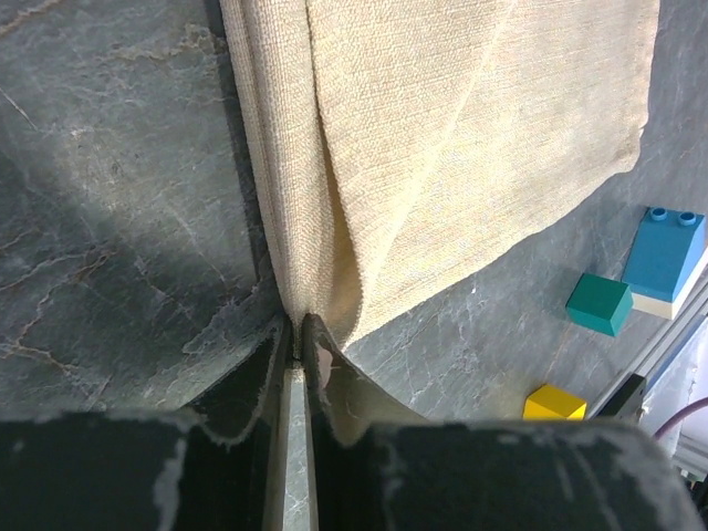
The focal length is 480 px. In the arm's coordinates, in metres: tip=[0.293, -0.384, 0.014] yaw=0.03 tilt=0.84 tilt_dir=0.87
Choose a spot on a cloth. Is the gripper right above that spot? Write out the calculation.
Cloth: pixel (447, 115)
Where the gripper would land: (285, 321)
Gap right in the picture ≈ 0.065 m
Gap up in the picture ≈ 0.063 m
Picture right, in the arm's axes = (cos(yaw), sin(yaw)) = (cos(0.03), sin(0.03)) = (1.000, 0.030)
Picture up, in the arm's axes = (-sin(yaw), cos(yaw)) = (-0.030, 1.000)
Move = gap right · picture right + gap up · picture up = 0.065 · (1.000, 0.030) + 0.063 · (-0.030, 1.000) = (0.063, 0.065) m
New position = tip + move = (0.293, -0.384) + (0.063, 0.065) = (0.356, -0.319) m
Length of the move = √(0.063² + 0.065²) = 0.091 m
Lined up (within 0.02 m)? 0.091 ≥ 0.02, so no
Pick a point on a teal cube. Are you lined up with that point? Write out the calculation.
Teal cube: pixel (601, 299)
Where the gripper would land: (285, 321)
Gap right in the picture ≈ 0.216 m
Gap up in the picture ≈ -0.037 m (measured in the arm's xy plane; from this camera angle, the point appears above the landing spot)
Picture right, in the arm's axes = (cos(yaw), sin(yaw)) = (cos(0.03), sin(0.03)) = (1.000, 0.030)
Picture up, in the arm's axes = (-sin(yaw), cos(yaw)) = (-0.030, 1.000)
Move = gap right · picture right + gap up · picture up = 0.216 · (1.000, 0.030) + (-0.037) · (-0.030, 1.000) = (0.217, -0.031) m
New position = tip + move = (0.293, -0.384) + (0.217, -0.031) = (0.510, -0.415) m
Length of the move = √(0.217² + (-0.031)²) = 0.219 m
Lined up (within 0.02 m)? 0.219 ≥ 0.02, so no
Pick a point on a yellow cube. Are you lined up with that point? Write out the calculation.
Yellow cube: pixel (552, 403)
Where the gripper would land: (285, 321)
Gap right in the picture ≈ 0.188 m
Gap up in the picture ≈ -0.100 m
Picture right, in the arm's axes = (cos(yaw), sin(yaw)) = (cos(0.03), sin(0.03)) = (1.000, 0.030)
Picture up, in the arm's axes = (-sin(yaw), cos(yaw)) = (-0.030, 1.000)
Move = gap right · picture right + gap up · picture up = 0.188 · (1.000, 0.030) + (-0.100) · (-0.030, 1.000) = (0.191, -0.094) m
New position = tip + move = (0.293, -0.384) + (0.191, -0.094) = (0.484, -0.478) m
Length of the move = √(0.191² + (-0.094)²) = 0.213 m
Lined up (within 0.02 m)? 0.213 ≥ 0.02, so no
